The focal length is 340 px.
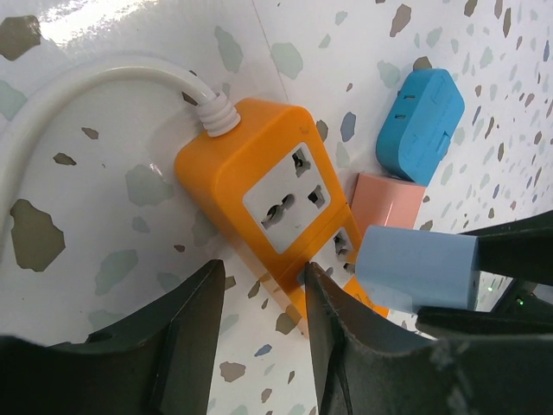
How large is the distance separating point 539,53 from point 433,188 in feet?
0.602

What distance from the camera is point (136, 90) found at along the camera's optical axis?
11.4 centimetres

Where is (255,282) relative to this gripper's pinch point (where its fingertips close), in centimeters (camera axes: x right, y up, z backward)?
(-0.6, -1.3, -2.8)

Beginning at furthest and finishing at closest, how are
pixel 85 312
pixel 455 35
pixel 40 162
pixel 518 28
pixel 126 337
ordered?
pixel 518 28 > pixel 455 35 > pixel 85 312 > pixel 40 162 > pixel 126 337

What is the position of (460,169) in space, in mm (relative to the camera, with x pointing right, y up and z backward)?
(151, 34, -283)

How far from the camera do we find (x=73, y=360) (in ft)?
0.139

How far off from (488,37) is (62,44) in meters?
0.275

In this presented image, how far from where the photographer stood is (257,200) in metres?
0.120

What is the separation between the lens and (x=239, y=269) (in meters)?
0.167

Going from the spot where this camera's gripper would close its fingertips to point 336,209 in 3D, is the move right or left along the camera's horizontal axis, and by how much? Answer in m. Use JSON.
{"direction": "right", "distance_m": 0.032}

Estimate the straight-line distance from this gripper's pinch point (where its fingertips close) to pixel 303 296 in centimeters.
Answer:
2.5

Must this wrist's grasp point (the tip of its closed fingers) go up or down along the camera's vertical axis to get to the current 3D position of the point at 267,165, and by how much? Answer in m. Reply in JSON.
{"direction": "up", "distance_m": 0.040}

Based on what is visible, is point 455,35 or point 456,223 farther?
point 456,223

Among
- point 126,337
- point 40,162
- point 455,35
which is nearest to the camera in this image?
point 126,337

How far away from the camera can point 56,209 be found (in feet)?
0.361

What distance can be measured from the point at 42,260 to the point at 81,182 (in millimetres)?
29

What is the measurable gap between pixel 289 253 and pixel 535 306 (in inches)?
20.34

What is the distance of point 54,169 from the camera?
10.6cm

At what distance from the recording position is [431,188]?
0.860 feet

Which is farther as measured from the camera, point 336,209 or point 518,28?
point 518,28

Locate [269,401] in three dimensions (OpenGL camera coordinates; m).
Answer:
(-0.008, -0.124, -0.217)

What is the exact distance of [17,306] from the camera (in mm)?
112

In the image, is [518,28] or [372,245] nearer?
[372,245]

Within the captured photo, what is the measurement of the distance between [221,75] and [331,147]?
0.239 feet

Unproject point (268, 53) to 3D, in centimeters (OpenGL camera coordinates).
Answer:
(-0.6, 6.6, -14.0)

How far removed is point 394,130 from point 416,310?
4.09 inches

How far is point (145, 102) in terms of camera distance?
11.7 centimetres
